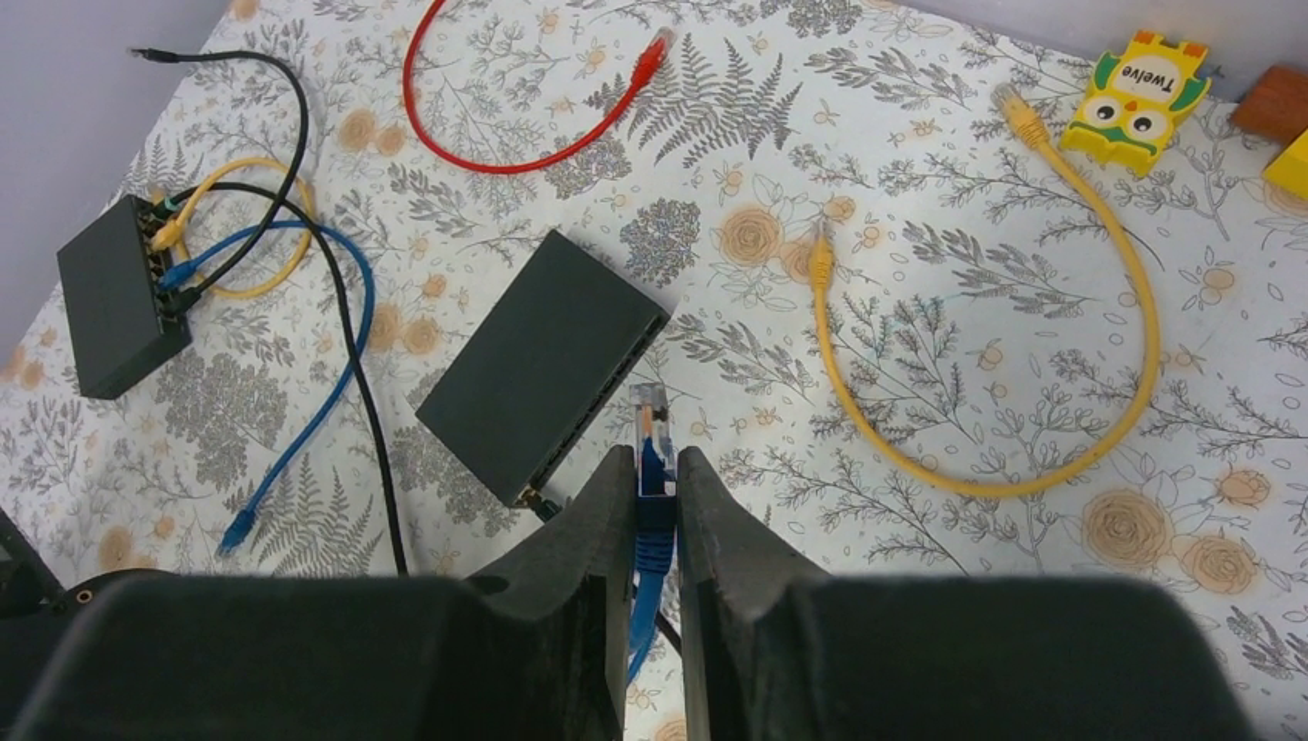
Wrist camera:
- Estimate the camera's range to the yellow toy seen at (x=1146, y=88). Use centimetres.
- about 35.5 cm
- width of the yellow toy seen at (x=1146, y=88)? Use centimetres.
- about 5.0 cm
